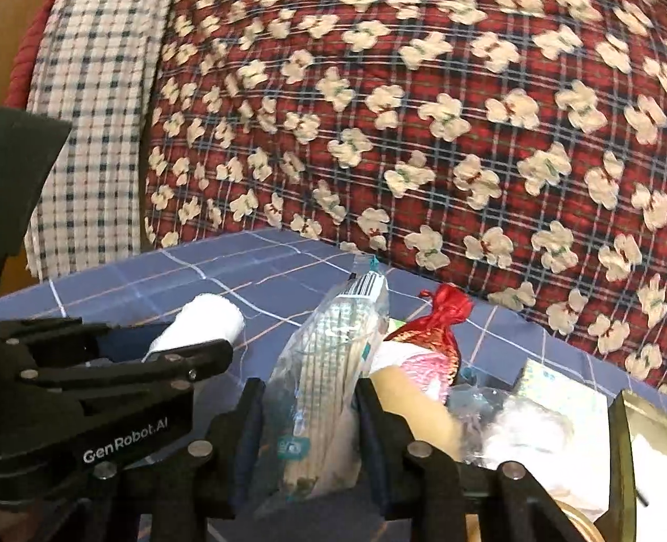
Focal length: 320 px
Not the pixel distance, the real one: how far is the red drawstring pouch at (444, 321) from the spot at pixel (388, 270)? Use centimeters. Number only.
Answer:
26.7
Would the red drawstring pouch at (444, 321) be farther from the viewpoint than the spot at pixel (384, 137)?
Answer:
No.
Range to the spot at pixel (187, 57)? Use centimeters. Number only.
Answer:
67.2
